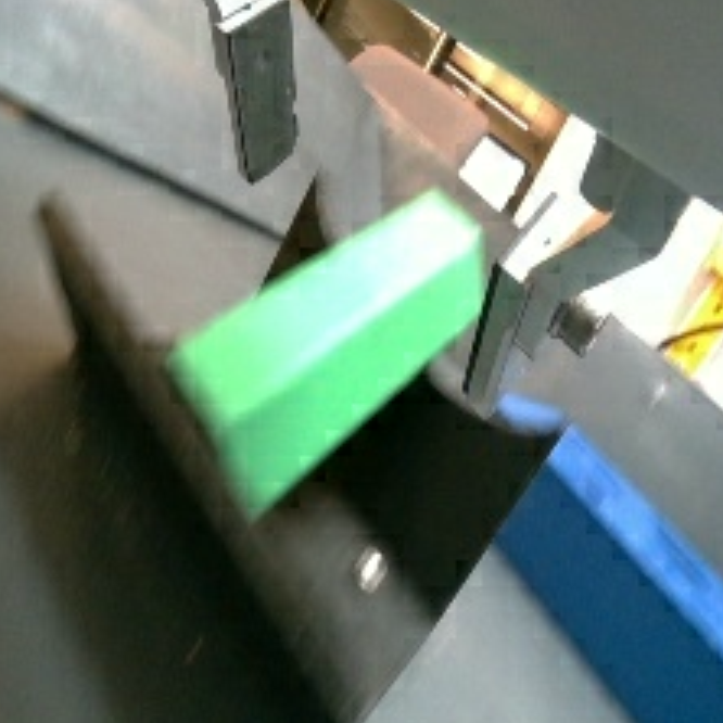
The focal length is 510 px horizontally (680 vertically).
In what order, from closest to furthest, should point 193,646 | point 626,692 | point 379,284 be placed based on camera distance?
1. point 193,646
2. point 379,284
3. point 626,692

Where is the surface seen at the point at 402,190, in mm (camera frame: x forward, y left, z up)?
(661, -52, 167)

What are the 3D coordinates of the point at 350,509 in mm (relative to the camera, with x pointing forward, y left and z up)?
(190, 4, -41)

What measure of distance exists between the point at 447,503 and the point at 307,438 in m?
0.069

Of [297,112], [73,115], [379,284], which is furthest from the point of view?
[297,112]

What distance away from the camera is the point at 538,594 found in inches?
10.82

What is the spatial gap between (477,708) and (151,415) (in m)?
0.134

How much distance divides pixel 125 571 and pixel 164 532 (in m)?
0.015

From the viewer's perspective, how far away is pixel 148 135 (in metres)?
0.322

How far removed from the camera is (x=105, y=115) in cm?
29.4

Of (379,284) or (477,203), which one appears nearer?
(379,284)

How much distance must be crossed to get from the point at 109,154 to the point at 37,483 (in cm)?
23.0

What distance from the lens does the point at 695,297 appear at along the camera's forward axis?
603 mm

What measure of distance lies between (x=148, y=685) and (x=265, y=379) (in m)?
0.053

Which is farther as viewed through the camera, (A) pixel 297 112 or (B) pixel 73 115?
(A) pixel 297 112

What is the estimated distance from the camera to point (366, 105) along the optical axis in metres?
0.656

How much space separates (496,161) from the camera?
205.4cm

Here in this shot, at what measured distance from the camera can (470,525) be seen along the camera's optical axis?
0.566ft

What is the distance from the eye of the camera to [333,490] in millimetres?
193

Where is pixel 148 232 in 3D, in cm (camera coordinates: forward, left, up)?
(26.4, 11.3, 5.1)

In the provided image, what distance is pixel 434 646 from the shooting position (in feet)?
0.598

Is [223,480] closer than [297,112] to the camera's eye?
Yes

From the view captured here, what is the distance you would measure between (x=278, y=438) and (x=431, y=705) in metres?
0.088
